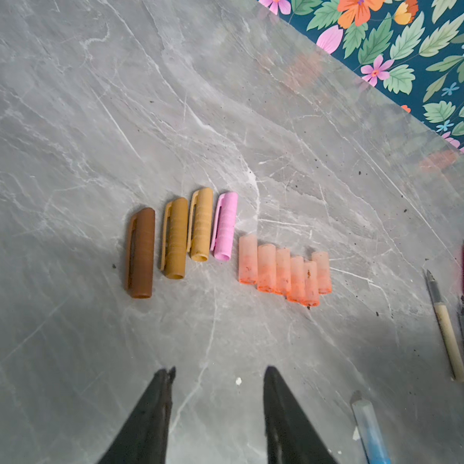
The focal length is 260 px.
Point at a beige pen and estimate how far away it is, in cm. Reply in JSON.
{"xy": [441, 311], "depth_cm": 32.3}
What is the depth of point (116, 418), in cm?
14.1
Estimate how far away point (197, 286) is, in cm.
19.0
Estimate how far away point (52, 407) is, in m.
0.130
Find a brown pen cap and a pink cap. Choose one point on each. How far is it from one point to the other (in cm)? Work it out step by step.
Brown pen cap: pixel (139, 240), depth ≈ 17.1 cm
Pink cap: pixel (224, 218), depth ≈ 21.1 cm
Gap in the image plane ≈ 5.9 cm
Depth gap = 21.1 - 17.1 = 4.0 cm
Straight-line distance = √(gap in the image plane² + depth gap²) = √(5.9² + 4.0²) = 7.1 cm
